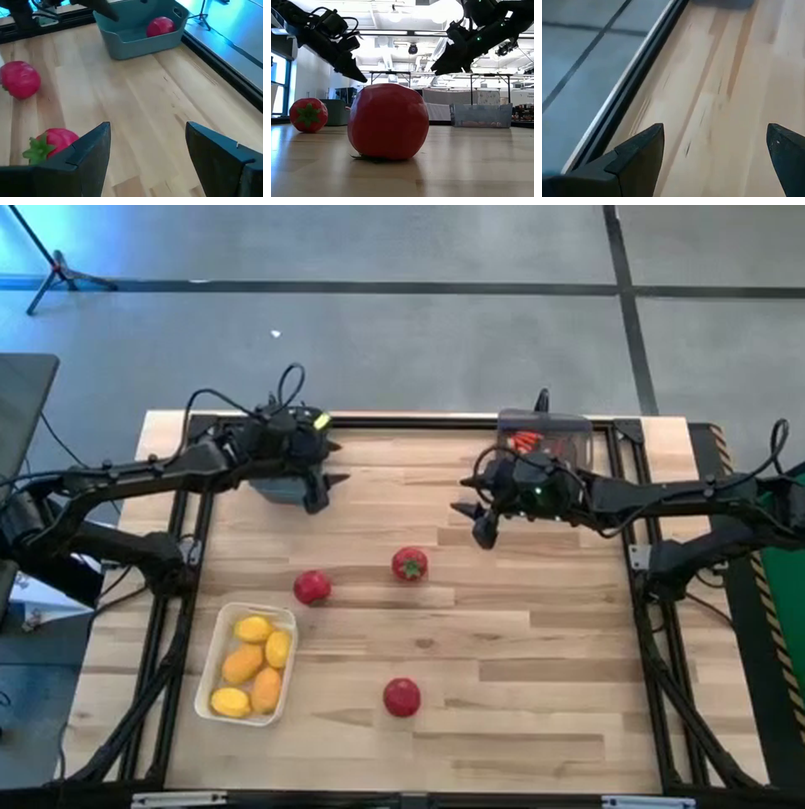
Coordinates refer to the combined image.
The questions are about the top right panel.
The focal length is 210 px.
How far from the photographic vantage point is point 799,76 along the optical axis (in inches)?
10.38

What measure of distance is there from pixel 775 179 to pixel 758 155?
0.030m

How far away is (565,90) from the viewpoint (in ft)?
5.621

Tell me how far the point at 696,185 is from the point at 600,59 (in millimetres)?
1763

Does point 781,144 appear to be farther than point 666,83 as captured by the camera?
No

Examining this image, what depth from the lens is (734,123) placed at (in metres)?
0.254

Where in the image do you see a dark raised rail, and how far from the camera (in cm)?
(632,91), 31.8 cm

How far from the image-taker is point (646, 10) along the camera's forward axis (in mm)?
2066

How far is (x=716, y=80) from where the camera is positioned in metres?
0.298

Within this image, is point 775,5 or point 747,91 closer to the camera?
point 747,91

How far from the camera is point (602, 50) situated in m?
1.882

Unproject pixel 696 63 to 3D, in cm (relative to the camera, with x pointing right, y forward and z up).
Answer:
(3.7, 32.7, 5.6)

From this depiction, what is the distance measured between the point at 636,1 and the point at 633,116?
2.206 metres

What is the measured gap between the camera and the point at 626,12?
2.131 metres

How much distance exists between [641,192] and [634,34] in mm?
1939

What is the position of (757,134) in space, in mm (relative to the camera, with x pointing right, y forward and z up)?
(101, 237, -44)

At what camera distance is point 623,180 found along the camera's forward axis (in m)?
0.063

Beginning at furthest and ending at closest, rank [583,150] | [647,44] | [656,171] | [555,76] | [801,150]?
[555,76], [647,44], [583,150], [656,171], [801,150]
